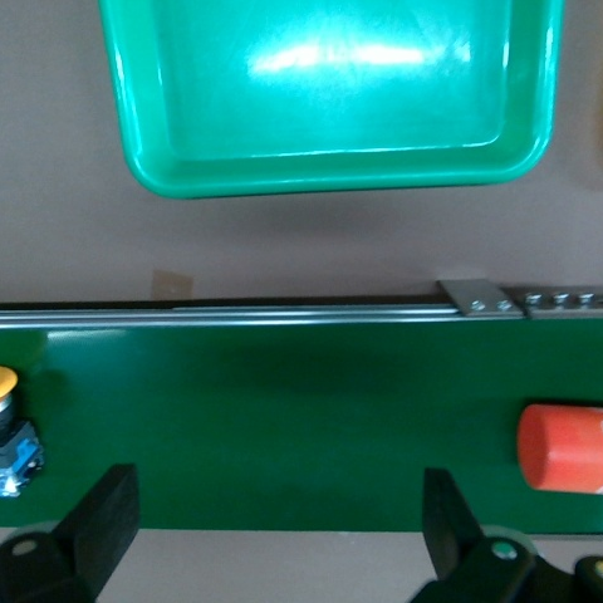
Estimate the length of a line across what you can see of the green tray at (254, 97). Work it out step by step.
Real size ≈ 25.3 cm
Opposite edges: (116, 98), (553, 98)
Size in pixels = 553 - 116 = 437 px
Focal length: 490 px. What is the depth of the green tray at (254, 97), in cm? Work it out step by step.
Depth = focal length * real size / size in pixels = 490 * 25.3 / 437 = 28.4 cm
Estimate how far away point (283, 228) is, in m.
0.330
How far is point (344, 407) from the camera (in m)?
0.292
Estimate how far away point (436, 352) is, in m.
0.277
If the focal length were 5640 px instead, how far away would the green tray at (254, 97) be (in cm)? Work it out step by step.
Depth = focal length * real size / size in pixels = 5640 * 25.3 / 437 = 326.5 cm
